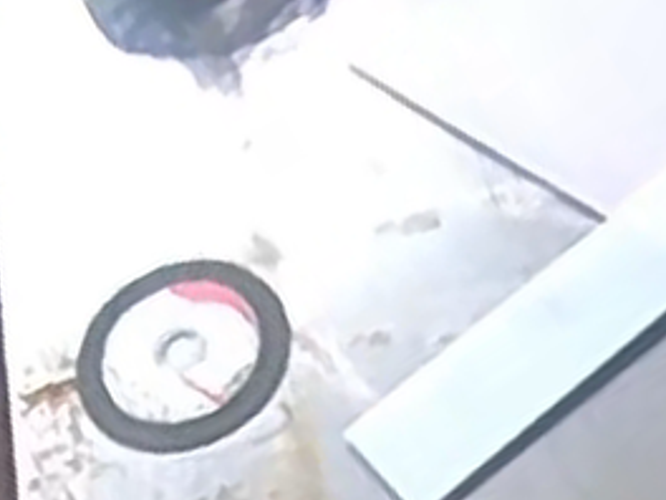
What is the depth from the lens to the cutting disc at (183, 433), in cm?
74.9
